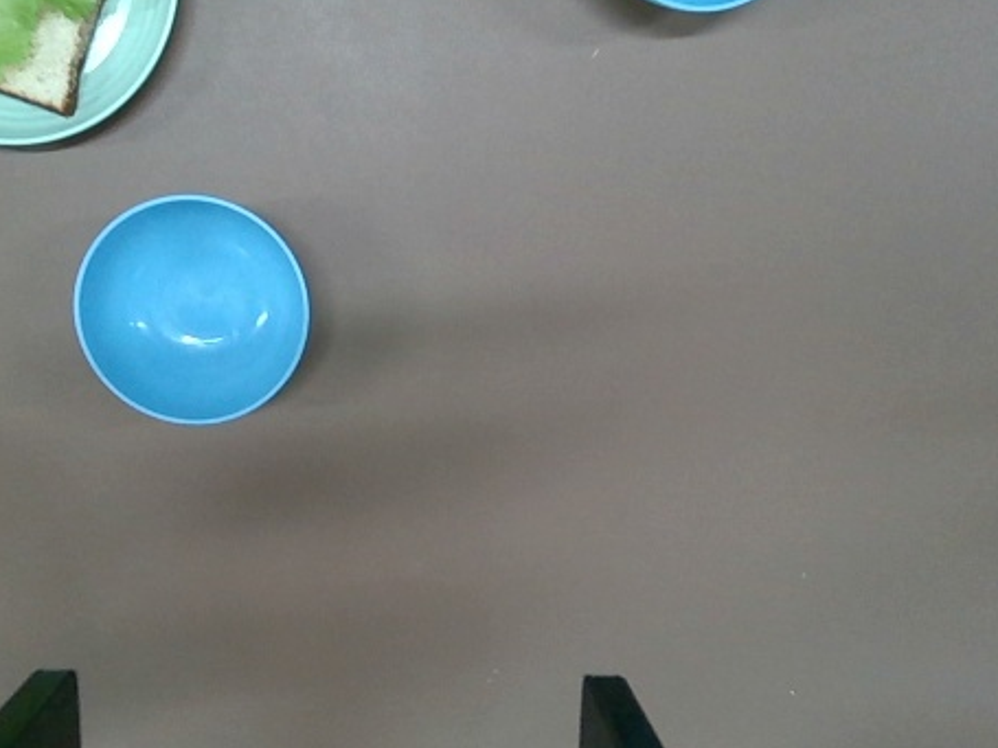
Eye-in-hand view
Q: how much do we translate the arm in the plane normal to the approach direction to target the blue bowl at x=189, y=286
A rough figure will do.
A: Left 111 millimetres / up 83 millimetres
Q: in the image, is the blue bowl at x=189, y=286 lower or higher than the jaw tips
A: Higher
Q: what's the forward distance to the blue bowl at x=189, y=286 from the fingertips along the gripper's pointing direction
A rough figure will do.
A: 361 millimetres
